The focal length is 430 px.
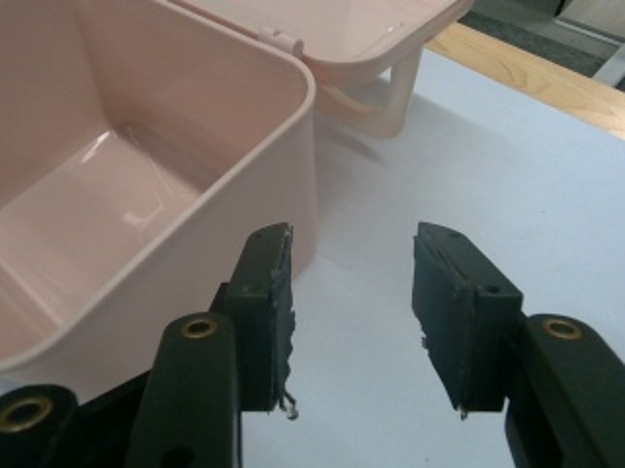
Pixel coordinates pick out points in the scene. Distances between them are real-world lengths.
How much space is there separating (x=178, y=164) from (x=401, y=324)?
0.647ft

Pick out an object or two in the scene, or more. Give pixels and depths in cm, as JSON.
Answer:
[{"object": "box", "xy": [102, 195], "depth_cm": 30.6}]

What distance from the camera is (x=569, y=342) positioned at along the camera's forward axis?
0.07 metres

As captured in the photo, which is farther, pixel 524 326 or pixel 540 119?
pixel 540 119

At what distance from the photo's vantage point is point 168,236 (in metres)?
0.14

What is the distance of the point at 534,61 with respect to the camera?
391mm

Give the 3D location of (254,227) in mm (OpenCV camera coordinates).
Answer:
(-24, -3, 180)

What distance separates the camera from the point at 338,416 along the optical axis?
0.22 metres

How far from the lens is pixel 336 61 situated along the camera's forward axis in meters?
0.19

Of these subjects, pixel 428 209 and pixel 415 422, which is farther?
pixel 428 209

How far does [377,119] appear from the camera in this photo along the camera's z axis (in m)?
0.31

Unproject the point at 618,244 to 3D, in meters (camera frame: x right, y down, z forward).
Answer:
(0.193, 0.007, 0.264)

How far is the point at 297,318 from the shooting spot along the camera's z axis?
0.820 feet

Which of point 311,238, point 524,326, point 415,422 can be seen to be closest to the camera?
point 524,326

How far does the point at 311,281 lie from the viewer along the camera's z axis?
262mm

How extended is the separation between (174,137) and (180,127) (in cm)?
1.5

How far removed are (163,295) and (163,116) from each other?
211 mm

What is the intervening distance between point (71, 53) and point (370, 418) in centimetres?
29.9
